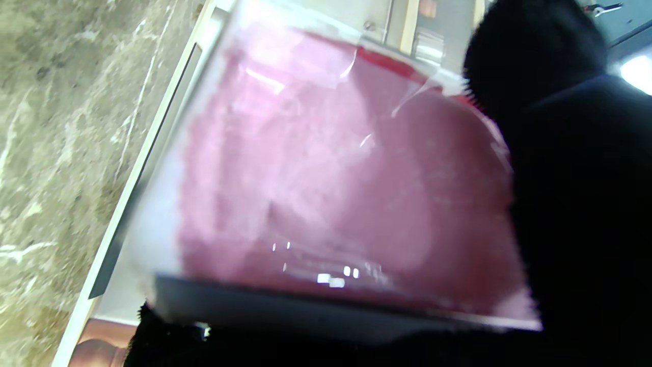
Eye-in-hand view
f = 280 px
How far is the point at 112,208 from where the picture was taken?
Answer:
0.399 metres
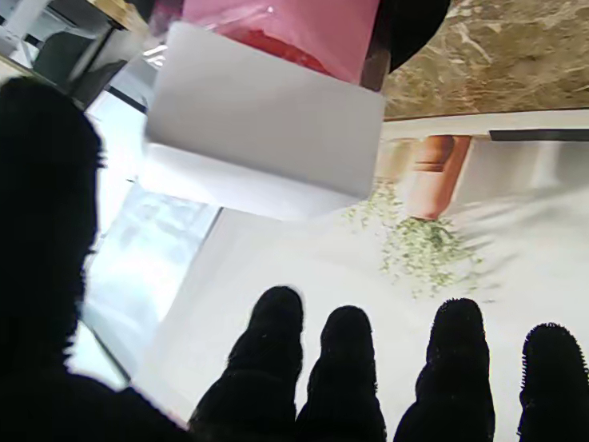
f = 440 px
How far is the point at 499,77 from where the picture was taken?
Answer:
0.516 metres
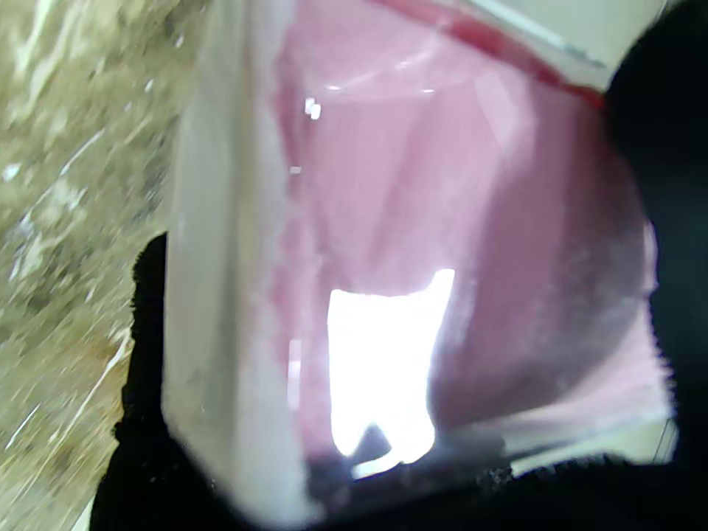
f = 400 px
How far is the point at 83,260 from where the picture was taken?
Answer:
0.207 metres
